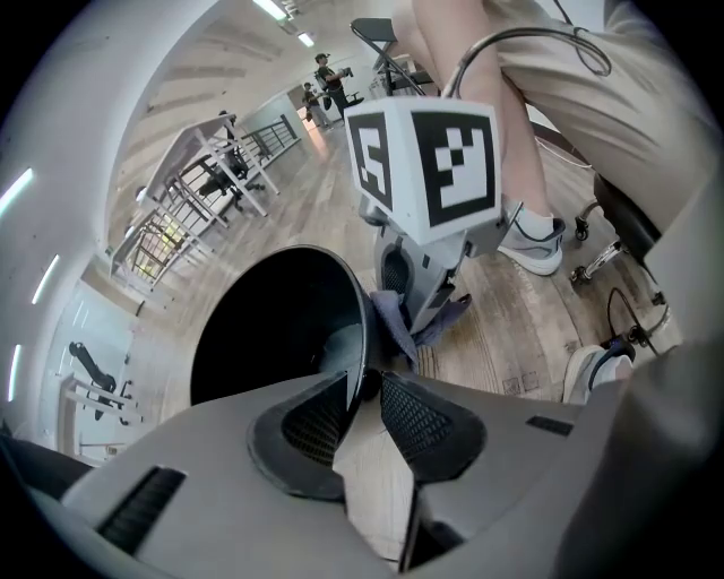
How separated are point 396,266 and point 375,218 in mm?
64

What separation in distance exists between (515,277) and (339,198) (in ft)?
2.449

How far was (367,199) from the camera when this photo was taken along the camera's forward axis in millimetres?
124

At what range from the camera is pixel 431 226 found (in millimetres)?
75

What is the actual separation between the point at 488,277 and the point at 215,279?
4.260 feet

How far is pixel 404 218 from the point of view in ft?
0.267

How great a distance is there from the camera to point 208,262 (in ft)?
3.616

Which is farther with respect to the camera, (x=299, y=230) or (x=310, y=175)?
(x=310, y=175)

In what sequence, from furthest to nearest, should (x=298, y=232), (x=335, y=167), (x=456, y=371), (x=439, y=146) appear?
(x=335, y=167) > (x=298, y=232) > (x=456, y=371) > (x=439, y=146)

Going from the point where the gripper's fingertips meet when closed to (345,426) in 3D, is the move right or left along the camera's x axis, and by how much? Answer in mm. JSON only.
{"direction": "left", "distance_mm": 20}

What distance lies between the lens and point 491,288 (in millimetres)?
299

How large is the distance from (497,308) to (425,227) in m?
0.311

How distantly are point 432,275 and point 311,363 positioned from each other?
9.53 inches

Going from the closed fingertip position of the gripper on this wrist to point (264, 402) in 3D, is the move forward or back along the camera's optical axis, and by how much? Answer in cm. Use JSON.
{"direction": "back", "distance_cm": 4.5}

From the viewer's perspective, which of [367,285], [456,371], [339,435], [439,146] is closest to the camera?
[439,146]

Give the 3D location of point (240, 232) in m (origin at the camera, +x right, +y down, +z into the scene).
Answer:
(-0.934, -0.437, 1.104)

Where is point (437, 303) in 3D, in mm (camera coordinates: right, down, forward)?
(64, 12, 140)

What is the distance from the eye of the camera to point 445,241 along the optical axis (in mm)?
98

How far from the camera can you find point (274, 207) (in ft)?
3.469

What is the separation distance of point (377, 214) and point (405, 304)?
0.288 feet

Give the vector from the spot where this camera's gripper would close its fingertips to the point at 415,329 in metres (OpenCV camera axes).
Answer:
(0.045, -0.013, 0.057)

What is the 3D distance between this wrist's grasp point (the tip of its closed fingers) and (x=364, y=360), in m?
0.009

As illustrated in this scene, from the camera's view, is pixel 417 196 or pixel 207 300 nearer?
pixel 417 196

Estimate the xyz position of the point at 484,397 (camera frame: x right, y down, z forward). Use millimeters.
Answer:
(55, 49, 60)

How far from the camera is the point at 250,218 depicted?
46.21 inches

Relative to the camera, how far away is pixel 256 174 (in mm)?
2607

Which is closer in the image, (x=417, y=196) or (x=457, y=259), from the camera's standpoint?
(x=417, y=196)
